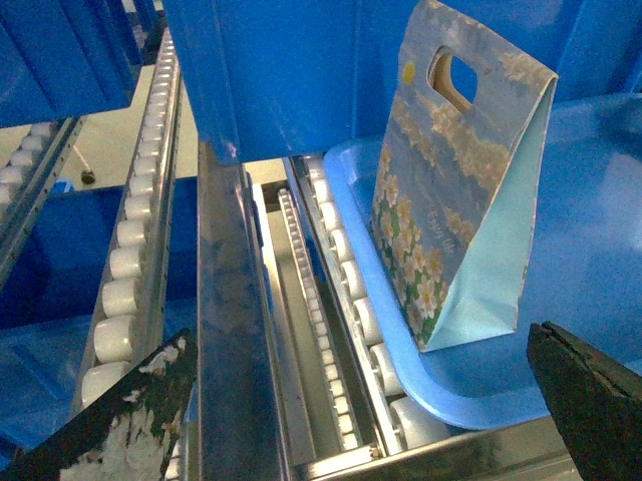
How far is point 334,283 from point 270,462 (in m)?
0.134

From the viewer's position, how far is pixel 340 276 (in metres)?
0.289

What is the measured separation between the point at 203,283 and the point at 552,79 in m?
0.214

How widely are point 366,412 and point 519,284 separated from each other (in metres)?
0.110

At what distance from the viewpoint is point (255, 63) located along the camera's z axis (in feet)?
0.986

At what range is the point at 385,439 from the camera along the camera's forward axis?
0.205 metres

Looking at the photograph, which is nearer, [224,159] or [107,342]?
[107,342]

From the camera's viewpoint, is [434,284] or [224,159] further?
[224,159]

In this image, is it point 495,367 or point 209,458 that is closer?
point 209,458

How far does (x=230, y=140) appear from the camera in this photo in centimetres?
33.9

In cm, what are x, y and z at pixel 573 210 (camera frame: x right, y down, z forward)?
(19.6, -2.8, 32.7)

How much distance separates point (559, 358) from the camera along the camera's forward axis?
0.294 feet

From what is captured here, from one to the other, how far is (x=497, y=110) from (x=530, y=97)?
17mm

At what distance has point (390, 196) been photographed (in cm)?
26.1

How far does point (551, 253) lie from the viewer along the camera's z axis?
291 millimetres

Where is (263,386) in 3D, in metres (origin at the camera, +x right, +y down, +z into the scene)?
(-0.035, 0.071, 0.202)

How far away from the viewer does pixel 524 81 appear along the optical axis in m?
0.141

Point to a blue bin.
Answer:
[592,252]
